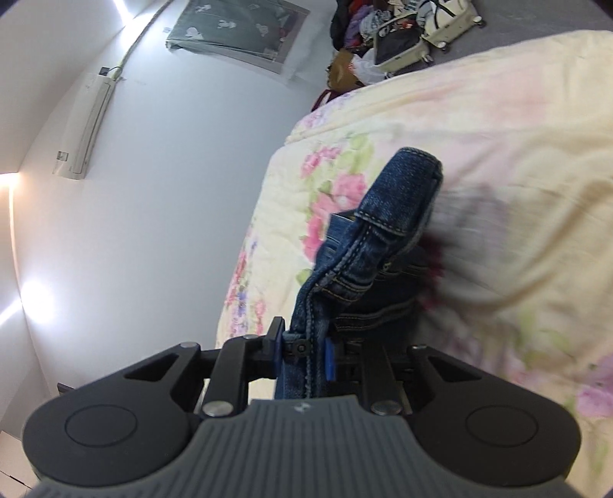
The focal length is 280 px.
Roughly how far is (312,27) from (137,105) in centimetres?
163.1

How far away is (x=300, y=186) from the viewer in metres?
0.649

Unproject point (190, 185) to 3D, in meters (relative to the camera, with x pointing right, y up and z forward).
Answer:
(-0.857, 0.541, 2.013)

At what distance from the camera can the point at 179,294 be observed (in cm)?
216.3

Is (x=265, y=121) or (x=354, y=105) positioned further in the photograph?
(x=265, y=121)

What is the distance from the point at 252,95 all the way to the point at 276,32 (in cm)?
67.2

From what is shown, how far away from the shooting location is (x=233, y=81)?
6.303 feet

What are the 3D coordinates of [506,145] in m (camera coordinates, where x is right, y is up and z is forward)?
(0.180, 0.099, 0.193)

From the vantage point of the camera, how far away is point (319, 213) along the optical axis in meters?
0.536

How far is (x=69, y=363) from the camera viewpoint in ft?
6.502

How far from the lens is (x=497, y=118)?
215mm

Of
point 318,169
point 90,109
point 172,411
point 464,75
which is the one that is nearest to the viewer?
point 172,411

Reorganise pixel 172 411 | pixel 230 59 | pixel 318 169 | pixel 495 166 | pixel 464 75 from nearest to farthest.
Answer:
1. pixel 172 411
2. pixel 495 166
3. pixel 464 75
4. pixel 318 169
5. pixel 230 59

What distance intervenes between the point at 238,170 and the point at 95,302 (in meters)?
1.672

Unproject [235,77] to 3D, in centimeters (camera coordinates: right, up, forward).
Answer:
(-53.6, 142.6, 191.8)

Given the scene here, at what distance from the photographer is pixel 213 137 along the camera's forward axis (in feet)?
6.515

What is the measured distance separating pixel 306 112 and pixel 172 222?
1382 millimetres

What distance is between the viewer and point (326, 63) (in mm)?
2067

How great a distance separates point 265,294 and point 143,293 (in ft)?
6.020

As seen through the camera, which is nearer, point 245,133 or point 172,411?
point 172,411

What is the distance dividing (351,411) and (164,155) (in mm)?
2283

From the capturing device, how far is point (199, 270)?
216.5 centimetres

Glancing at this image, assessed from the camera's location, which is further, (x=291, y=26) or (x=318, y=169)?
(x=291, y=26)
